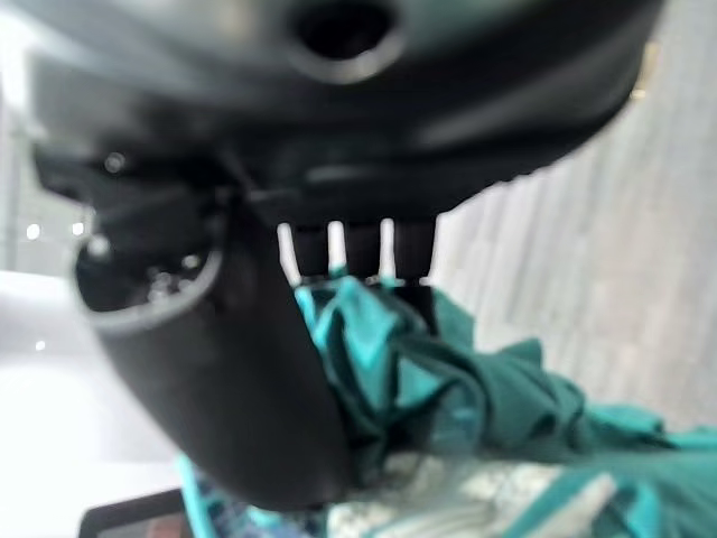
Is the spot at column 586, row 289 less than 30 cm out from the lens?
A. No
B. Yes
A. No
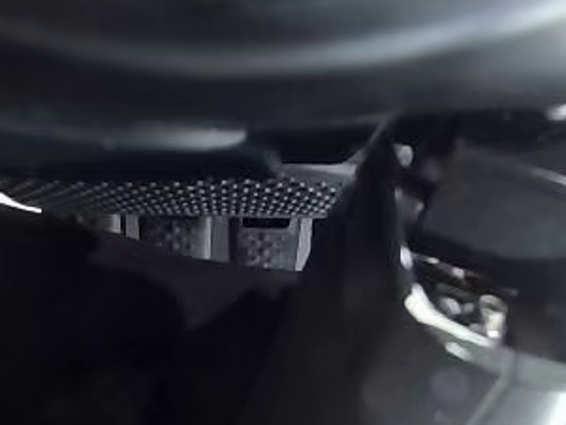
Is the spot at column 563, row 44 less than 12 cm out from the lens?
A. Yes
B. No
A. Yes
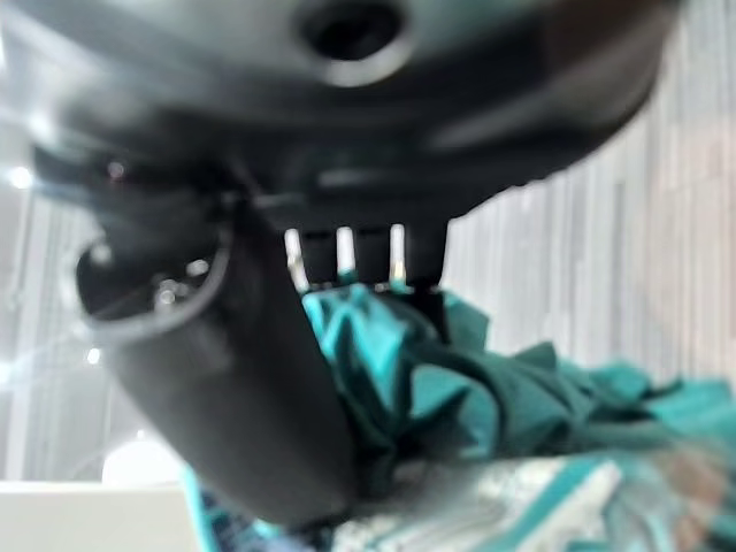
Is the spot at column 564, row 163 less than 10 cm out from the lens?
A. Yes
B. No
A. Yes
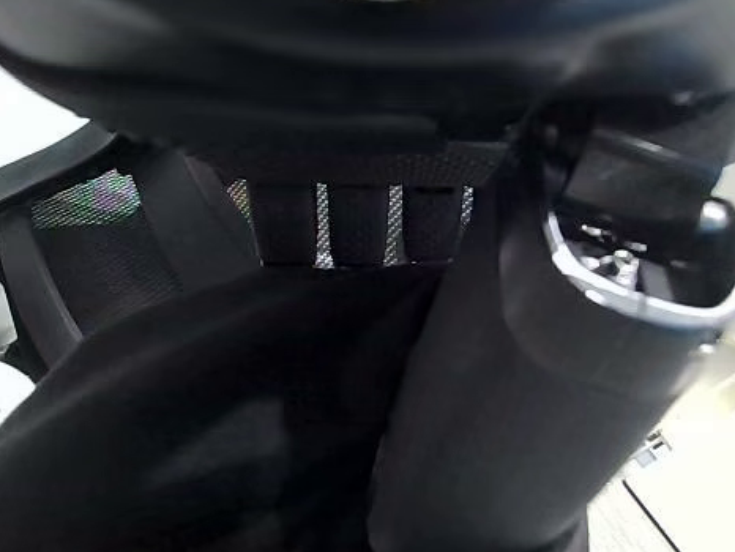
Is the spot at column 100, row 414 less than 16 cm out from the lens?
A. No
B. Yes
B. Yes
